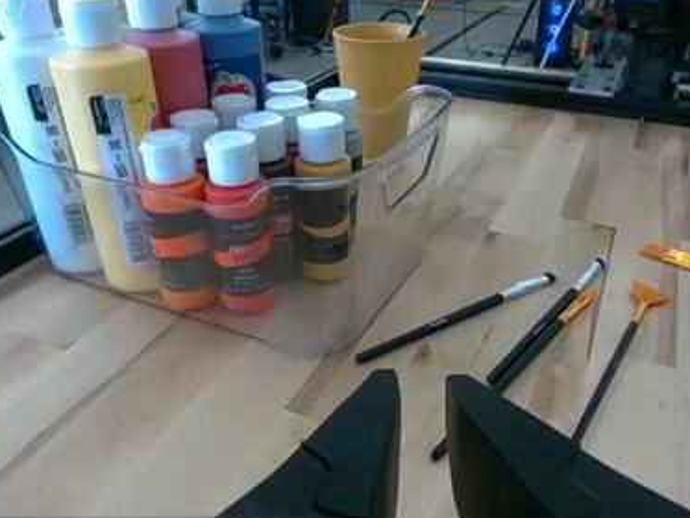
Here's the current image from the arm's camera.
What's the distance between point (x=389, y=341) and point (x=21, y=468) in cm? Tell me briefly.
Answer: The distance of point (x=389, y=341) from point (x=21, y=468) is about 18.7 cm.
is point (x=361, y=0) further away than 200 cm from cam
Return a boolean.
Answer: True
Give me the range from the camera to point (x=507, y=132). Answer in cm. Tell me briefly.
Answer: From the lens, point (x=507, y=132) is about 63.3 cm away.
